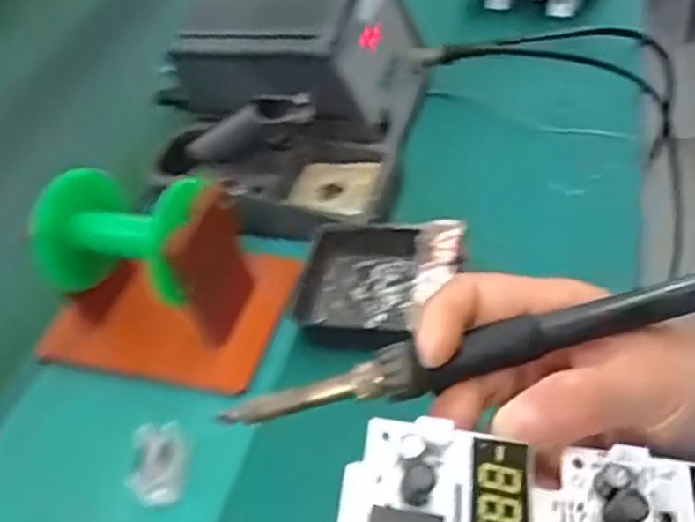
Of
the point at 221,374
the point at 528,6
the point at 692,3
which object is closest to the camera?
the point at 221,374

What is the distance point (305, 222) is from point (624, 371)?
262 mm

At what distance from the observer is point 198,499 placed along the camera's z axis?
0.343 meters

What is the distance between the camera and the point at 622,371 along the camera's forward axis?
0.710 ft

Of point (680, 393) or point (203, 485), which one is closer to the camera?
point (680, 393)

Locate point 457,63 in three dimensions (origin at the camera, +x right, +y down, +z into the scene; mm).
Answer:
(82, -147, 512)

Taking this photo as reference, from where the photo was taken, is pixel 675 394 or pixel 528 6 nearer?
pixel 675 394

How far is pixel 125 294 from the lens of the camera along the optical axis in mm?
430

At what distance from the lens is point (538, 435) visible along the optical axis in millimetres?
208

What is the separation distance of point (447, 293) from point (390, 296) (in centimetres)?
18.3

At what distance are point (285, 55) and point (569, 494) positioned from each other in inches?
13.13

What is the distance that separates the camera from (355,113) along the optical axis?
464 mm

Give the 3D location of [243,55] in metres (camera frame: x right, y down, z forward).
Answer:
(-0.068, -0.134, 0.456)

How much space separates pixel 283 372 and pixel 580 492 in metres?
0.199

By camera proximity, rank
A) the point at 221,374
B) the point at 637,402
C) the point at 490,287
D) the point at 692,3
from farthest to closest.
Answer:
the point at 692,3, the point at 221,374, the point at 490,287, the point at 637,402

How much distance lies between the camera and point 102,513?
1.174ft

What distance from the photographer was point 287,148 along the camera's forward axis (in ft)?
1.594

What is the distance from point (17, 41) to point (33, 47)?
24mm

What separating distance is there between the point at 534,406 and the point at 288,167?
0.313m

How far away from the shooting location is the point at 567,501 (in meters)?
0.204

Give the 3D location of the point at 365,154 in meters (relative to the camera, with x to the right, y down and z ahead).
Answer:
(0.013, -0.073, 0.472)

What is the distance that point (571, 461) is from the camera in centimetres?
21.2

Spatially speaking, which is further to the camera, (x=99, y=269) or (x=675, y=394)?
(x=99, y=269)
